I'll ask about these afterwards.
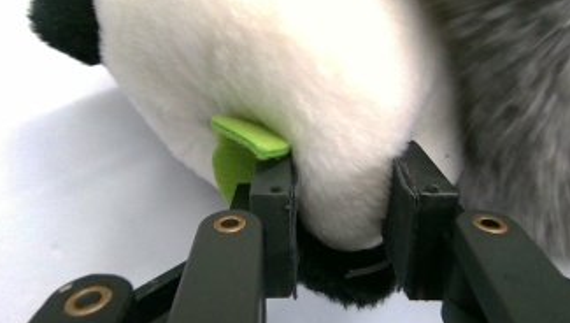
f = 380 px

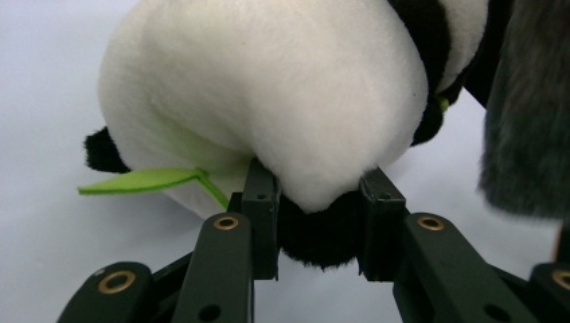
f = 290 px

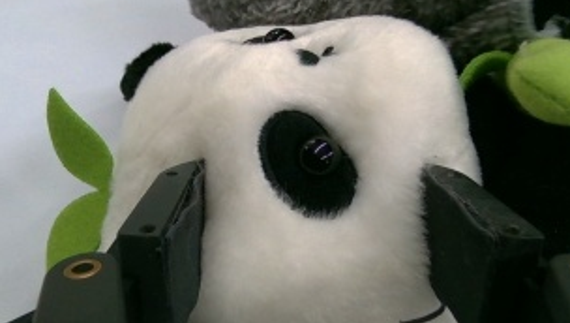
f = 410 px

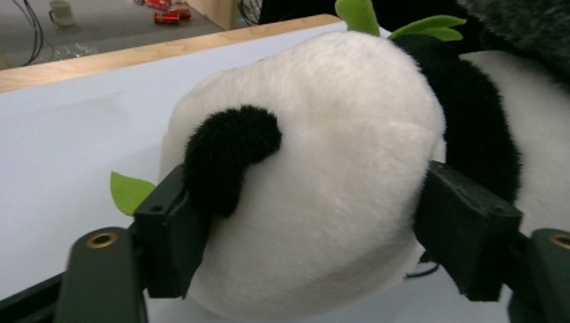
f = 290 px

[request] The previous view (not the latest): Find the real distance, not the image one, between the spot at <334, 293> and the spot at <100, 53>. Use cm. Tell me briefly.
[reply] Roughly 20.1 cm.
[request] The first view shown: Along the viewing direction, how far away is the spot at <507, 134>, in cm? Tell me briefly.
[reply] Depth: 11.2 cm.
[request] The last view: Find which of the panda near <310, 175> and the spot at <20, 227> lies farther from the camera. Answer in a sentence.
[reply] The spot at <20, 227> is more distant.
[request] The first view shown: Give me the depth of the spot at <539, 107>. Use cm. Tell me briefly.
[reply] Approximately 10.7 cm.
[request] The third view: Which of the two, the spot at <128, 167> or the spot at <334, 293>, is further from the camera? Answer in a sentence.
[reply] The spot at <128, 167> sits farther back.
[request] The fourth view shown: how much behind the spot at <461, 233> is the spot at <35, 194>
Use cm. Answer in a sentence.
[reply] I'd say 10.8 cm.
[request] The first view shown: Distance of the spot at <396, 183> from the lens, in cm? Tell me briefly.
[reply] About 8.3 cm from the camera.
